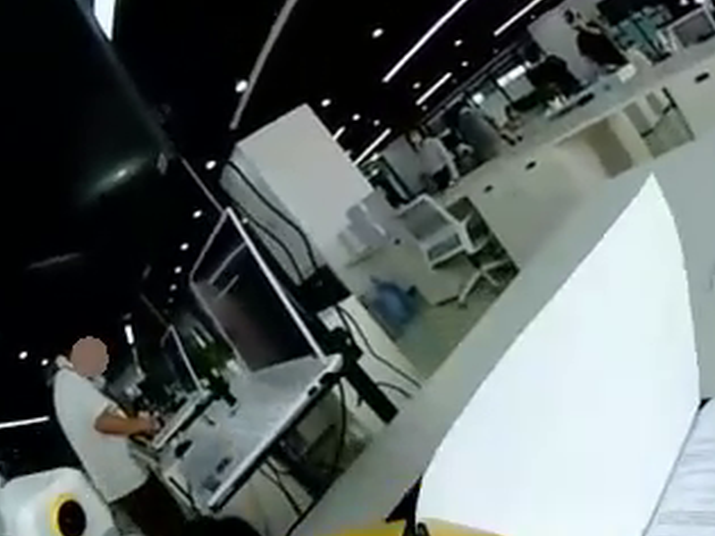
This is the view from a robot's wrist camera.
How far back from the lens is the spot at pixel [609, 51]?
The depth of the spot at pixel [609, 51] is 4331 mm.

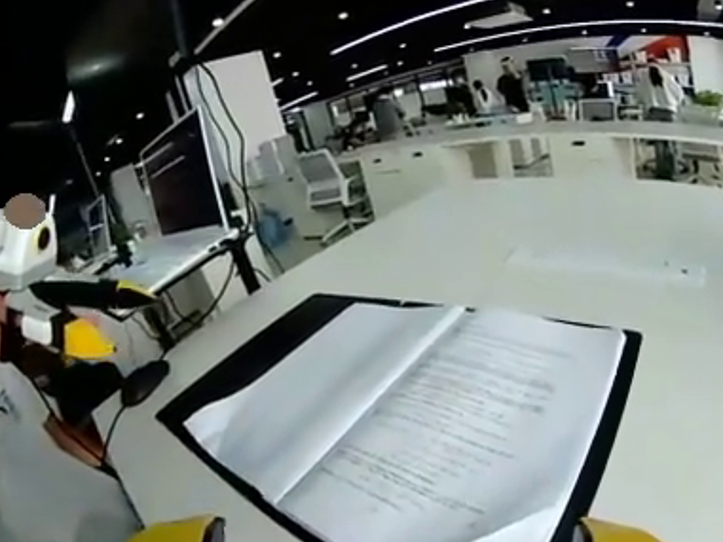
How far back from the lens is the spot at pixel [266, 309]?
The depth of the spot at pixel [266, 309] is 661 mm.

